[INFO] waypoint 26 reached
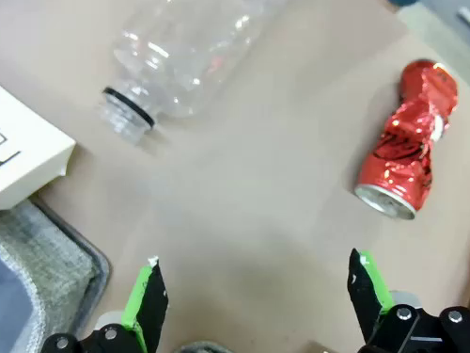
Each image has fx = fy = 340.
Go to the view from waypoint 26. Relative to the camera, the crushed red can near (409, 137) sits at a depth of 9.1 inches.
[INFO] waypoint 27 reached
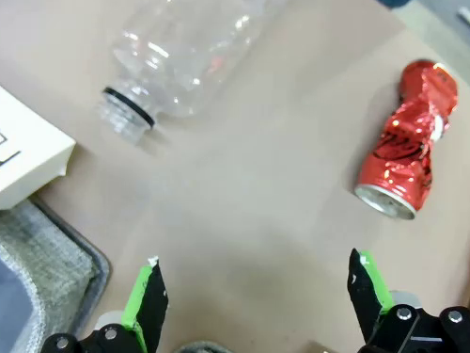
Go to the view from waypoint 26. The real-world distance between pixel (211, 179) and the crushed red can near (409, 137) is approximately 5.9 inches.
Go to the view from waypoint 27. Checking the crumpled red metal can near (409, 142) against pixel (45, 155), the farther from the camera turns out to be the crumpled red metal can near (409, 142).
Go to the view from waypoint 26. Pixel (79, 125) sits 9.8 inches from the camera.
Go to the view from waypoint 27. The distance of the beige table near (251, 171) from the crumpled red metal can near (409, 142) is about 4.7 inches.
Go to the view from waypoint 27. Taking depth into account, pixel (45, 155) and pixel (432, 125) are 10.6 inches apart.
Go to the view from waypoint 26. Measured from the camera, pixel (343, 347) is 9.7 inches away.
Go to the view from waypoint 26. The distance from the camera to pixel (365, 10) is 11.3 inches.
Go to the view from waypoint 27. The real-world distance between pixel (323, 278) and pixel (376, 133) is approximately 5.0 inches.
